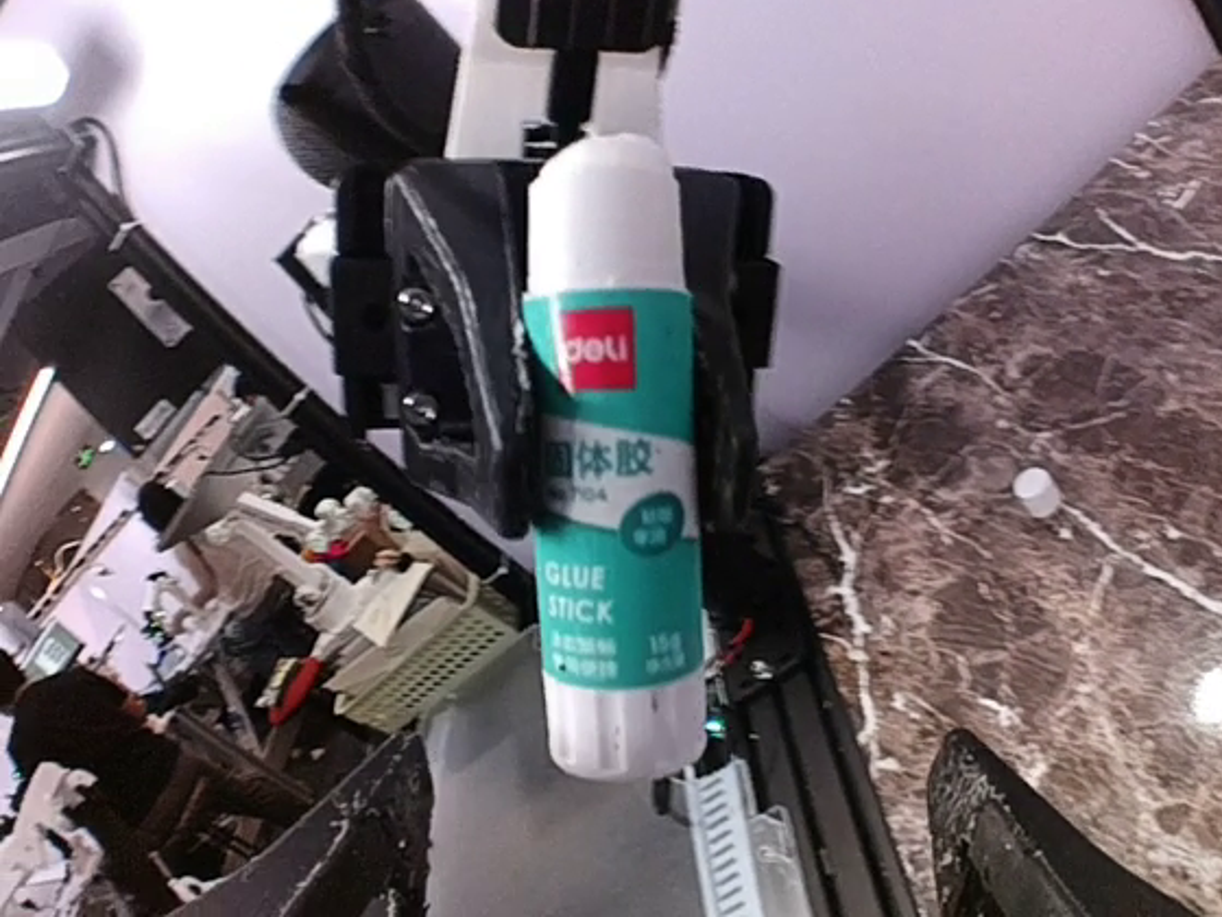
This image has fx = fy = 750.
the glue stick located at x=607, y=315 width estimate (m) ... 0.019
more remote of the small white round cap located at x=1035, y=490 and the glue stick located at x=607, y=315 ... small white round cap
